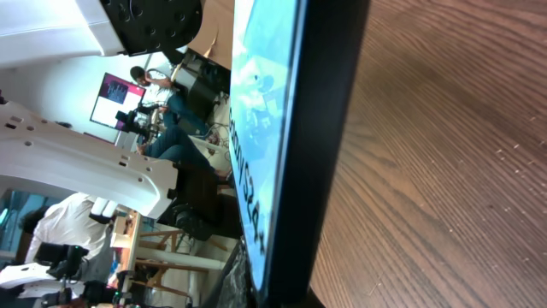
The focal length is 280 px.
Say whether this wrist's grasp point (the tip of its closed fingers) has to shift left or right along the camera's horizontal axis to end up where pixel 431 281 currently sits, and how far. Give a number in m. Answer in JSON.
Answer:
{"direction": "right", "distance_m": 0.132}

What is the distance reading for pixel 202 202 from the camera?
375 millimetres

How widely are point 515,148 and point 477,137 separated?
2.9 centimetres

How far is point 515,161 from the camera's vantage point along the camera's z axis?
0.207m

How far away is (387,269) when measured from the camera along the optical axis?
0.850ft

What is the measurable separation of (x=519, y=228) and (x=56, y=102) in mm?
4261

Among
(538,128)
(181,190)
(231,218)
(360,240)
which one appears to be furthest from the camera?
(231,218)

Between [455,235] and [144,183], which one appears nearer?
[455,235]

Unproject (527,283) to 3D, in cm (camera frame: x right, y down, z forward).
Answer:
(16.8, 8.5, 18.0)

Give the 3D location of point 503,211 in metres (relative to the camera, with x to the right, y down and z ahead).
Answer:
(0.172, 0.043, 0.202)

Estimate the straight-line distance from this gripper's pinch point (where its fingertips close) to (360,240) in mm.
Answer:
229

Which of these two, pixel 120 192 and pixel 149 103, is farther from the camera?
pixel 149 103

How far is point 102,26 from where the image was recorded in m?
0.185

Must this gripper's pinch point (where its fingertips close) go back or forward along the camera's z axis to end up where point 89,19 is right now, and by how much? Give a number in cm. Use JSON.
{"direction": "forward", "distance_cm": 8.7}

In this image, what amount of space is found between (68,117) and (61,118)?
0.248ft

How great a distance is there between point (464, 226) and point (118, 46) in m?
0.296

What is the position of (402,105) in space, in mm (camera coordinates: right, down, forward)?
(148, -53, 308)

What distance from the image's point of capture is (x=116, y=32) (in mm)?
189

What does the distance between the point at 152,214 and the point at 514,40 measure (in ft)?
1.346

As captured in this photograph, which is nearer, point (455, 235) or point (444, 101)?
point (455, 235)

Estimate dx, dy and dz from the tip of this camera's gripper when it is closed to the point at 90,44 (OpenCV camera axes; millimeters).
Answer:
(-127, -111, 98)

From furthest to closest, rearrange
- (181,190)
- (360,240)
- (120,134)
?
1. (120,134)
2. (181,190)
3. (360,240)

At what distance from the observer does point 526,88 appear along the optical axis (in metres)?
0.216

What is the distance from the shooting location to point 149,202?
1.108 feet

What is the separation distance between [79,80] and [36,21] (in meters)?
3.922

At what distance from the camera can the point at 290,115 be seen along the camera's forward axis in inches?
1.50

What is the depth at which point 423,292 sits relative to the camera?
22.8cm
